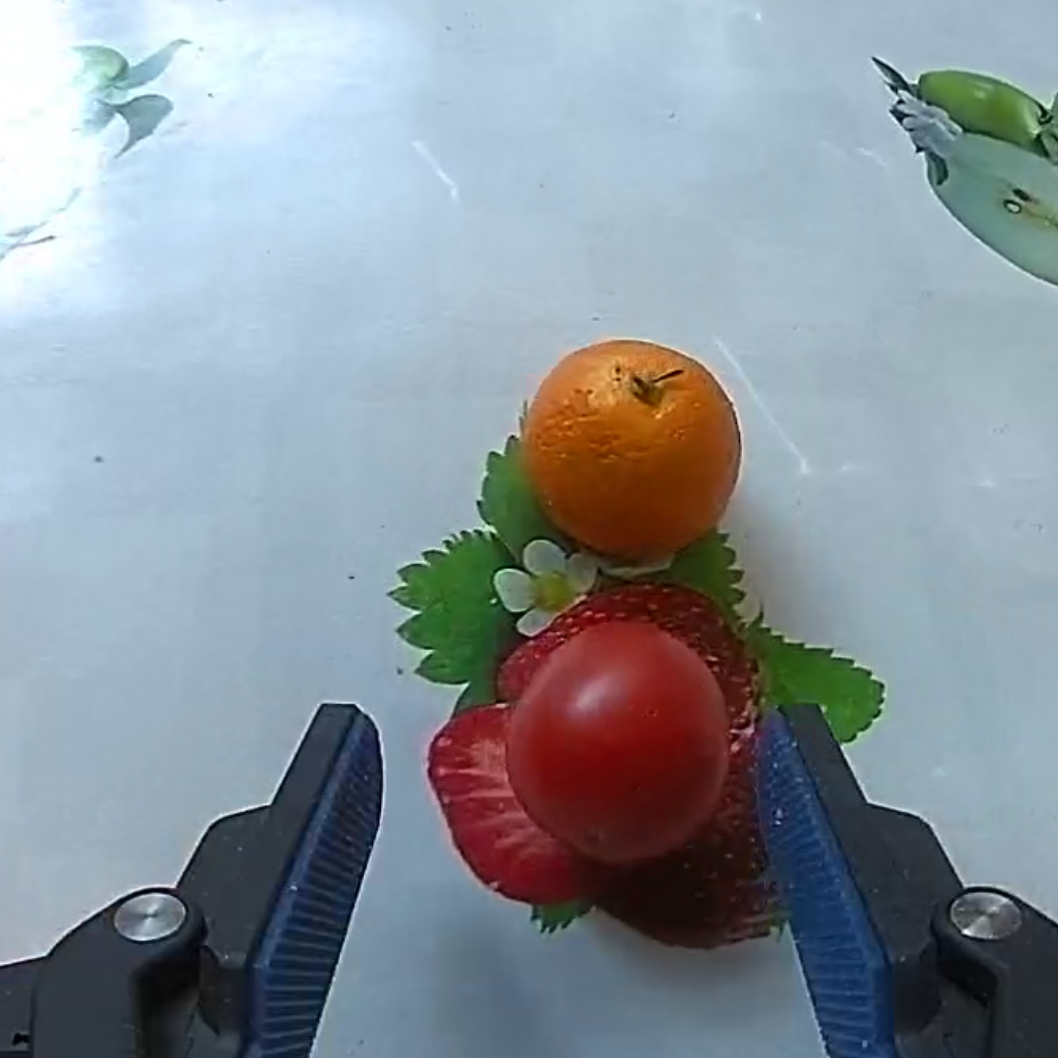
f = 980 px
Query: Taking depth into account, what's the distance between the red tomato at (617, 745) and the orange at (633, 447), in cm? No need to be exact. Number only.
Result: 5
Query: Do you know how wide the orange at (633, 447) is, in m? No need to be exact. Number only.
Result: 0.04
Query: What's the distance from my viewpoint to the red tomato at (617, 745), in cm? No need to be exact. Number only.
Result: 12
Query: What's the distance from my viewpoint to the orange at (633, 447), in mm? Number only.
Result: 146
